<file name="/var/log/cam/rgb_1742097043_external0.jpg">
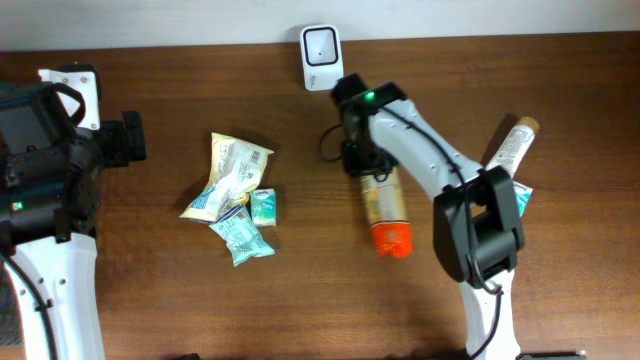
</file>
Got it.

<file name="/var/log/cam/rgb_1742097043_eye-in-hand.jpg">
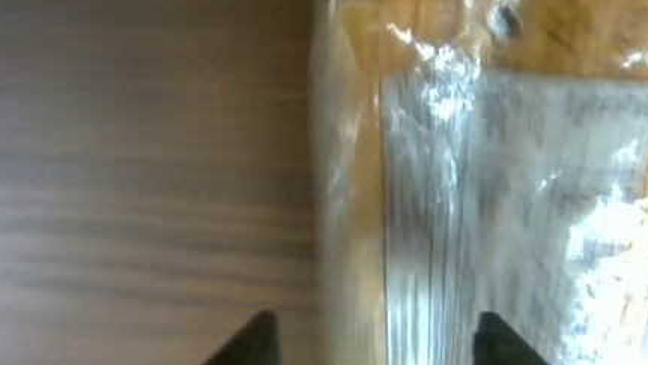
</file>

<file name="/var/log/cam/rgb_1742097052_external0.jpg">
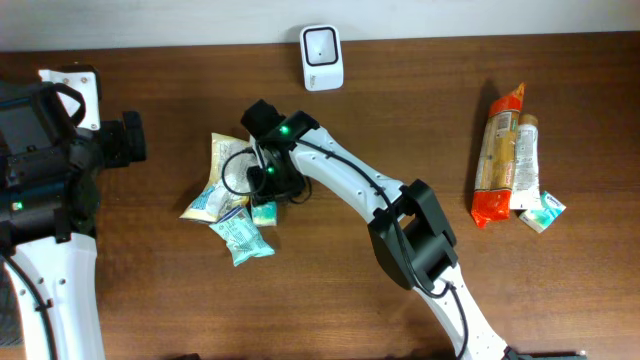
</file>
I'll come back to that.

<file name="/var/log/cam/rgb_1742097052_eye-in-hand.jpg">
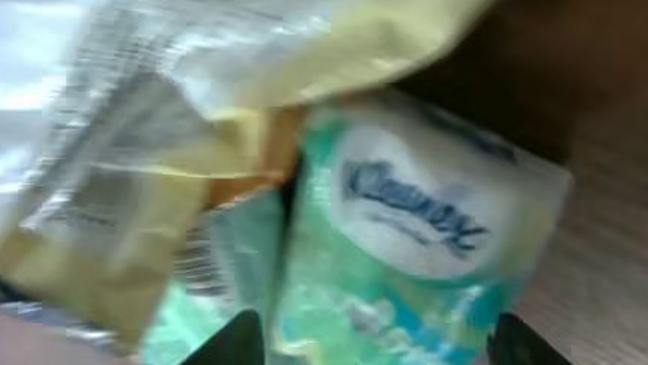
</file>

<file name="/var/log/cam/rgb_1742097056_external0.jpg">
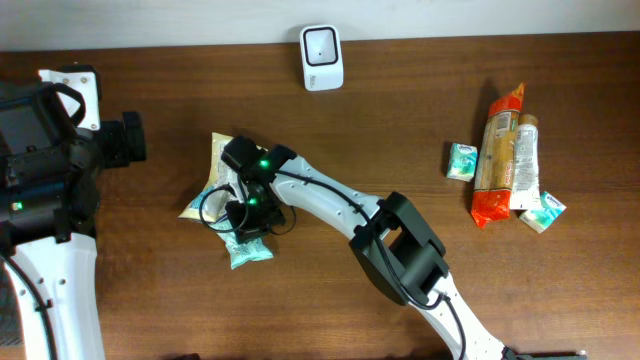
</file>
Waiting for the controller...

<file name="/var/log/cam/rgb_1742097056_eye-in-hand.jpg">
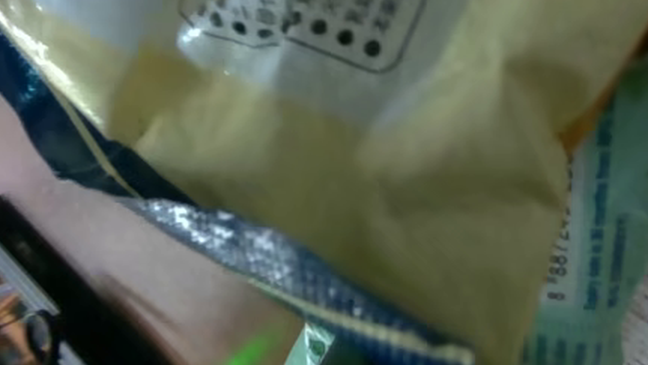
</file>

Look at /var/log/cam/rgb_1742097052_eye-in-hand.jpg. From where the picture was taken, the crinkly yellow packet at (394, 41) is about 8.4 cm away.
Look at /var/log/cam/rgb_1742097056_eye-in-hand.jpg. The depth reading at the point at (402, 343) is 6.6 cm.
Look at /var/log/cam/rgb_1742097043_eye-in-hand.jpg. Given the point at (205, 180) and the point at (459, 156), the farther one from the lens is the point at (205, 180).
